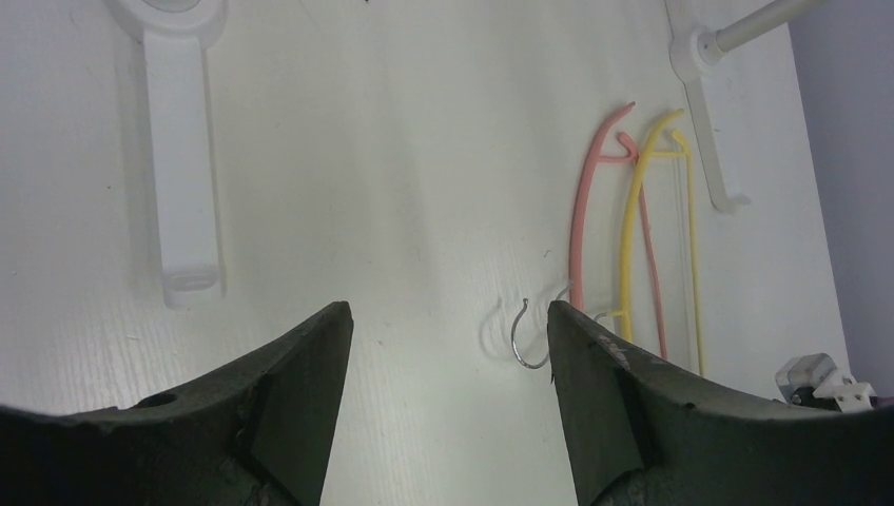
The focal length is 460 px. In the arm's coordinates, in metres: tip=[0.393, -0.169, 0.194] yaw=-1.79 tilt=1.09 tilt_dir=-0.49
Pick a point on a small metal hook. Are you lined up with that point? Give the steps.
Small metal hook: at (531, 366)
Where the gripper would land if it went straight down: (331, 316)
Offset right in the picture ≈ 0.165 m
Offset up in the picture ≈ -0.042 m
Picture right, in the arm's axes = (cos(yaw), sin(yaw)) = (cos(-1.79), sin(-1.79)) = (-0.217, -0.976)
Picture up, in the arm's axes = (-sin(yaw), cos(yaw)) = (0.976, -0.217)
Move = offset right × picture right + offset up × picture up = 0.165 × (-0.217, -0.976) + (-0.042) × (0.976, -0.217) = (-0.077, -0.152) m
Target = tip + move = (0.393, -0.169) + (-0.077, -0.152) = (0.316, -0.321) m
Distance to move = √((-0.077)² + (-0.152)²) = 0.170 m
Lined up (within 0.02 m)? 0.170 ≥ 0.02, so no
